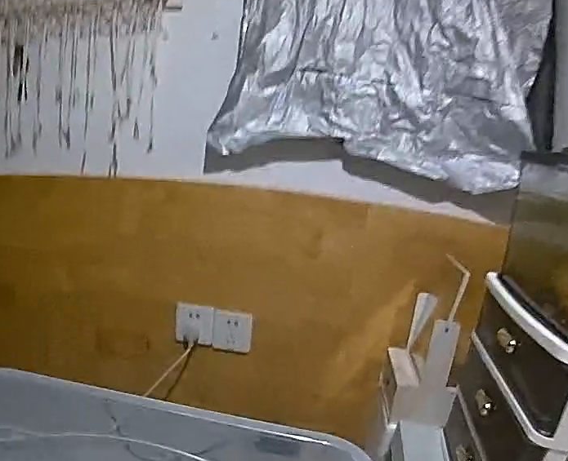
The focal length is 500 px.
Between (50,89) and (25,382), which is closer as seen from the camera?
(25,382)

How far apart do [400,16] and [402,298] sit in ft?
1.925

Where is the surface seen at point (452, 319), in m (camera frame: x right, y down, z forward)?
(0.289, 0.136, 0.815)

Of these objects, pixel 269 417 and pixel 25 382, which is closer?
pixel 25 382

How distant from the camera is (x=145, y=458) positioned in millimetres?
393

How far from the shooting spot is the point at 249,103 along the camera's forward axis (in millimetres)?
1016

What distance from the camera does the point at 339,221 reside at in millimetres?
1013

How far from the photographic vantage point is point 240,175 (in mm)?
1032

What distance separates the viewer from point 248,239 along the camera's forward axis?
3.416 ft

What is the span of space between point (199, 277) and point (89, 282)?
26.7 centimetres

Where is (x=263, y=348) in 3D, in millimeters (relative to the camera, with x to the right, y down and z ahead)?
(-42, 253, 1062)

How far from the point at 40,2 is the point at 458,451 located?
4.076 feet

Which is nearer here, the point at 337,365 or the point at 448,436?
the point at 448,436

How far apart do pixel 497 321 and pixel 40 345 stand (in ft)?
3.402

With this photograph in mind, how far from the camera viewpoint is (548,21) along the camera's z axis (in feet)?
3.114

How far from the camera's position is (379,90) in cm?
100.5

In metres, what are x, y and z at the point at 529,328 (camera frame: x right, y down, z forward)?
(0.292, 0.096, 0.535)

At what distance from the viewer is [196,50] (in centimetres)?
100.9

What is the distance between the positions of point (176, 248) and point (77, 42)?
1.749 feet

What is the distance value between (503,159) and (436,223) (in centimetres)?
19.7

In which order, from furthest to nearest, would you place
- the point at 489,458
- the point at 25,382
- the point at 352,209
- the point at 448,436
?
the point at 352,209 → the point at 448,436 → the point at 489,458 → the point at 25,382

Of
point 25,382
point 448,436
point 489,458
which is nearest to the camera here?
point 25,382

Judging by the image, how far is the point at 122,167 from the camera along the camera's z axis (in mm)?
1060
